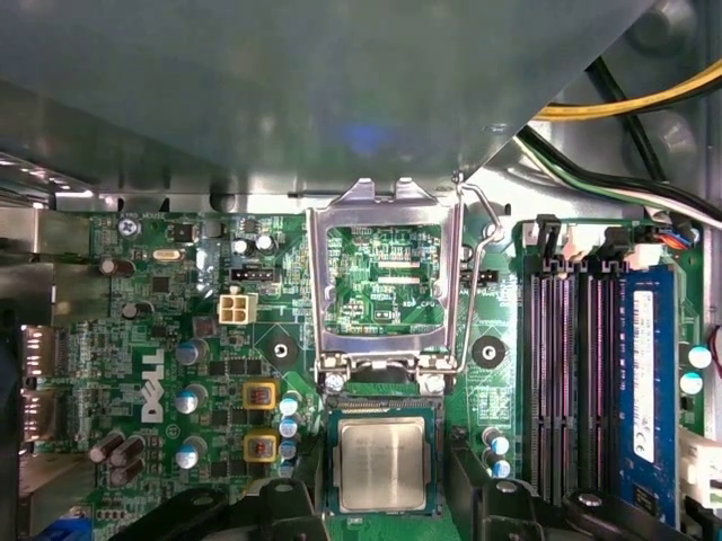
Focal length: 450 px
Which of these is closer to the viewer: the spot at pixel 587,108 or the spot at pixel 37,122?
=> spot at pixel 37,122
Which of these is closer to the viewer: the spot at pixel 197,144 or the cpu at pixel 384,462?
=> spot at pixel 197,144
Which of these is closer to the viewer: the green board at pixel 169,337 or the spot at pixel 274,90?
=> spot at pixel 274,90
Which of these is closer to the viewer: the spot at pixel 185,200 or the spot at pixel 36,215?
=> spot at pixel 36,215
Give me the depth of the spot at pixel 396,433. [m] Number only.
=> 0.153
